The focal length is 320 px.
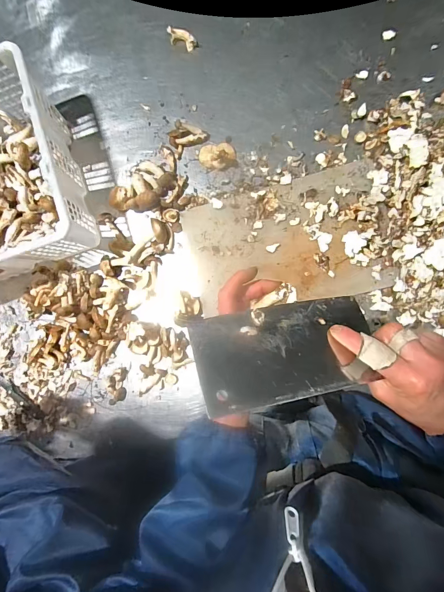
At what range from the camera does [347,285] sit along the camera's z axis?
0.61 m

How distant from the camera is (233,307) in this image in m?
0.34

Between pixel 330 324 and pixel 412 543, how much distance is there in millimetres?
182

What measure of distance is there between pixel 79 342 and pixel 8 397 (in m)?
0.21

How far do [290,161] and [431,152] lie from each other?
0.25 metres

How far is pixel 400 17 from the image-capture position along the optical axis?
0.64m

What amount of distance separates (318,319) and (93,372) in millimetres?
515

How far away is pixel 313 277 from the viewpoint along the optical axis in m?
0.62

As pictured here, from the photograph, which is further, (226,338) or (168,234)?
(168,234)

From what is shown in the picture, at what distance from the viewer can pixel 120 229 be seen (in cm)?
67.6

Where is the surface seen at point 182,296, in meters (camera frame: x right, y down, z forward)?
(-0.077, 0.000, 0.614)

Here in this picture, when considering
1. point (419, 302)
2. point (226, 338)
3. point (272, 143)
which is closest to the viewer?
point (226, 338)

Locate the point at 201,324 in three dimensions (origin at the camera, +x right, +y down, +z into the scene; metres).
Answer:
(-0.020, 0.028, 0.312)

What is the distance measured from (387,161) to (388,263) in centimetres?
19.5

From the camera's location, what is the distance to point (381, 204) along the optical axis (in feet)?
2.03

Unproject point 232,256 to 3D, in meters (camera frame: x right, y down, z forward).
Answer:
(0.022, -0.079, 0.637)

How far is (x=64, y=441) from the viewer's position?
66.7cm

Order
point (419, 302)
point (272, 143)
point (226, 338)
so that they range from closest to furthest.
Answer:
point (226, 338) < point (419, 302) < point (272, 143)

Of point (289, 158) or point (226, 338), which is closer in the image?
point (226, 338)

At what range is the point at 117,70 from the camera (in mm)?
724

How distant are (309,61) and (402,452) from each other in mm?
739

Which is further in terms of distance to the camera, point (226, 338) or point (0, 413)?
point (0, 413)

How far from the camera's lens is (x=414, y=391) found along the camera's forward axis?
0.28m
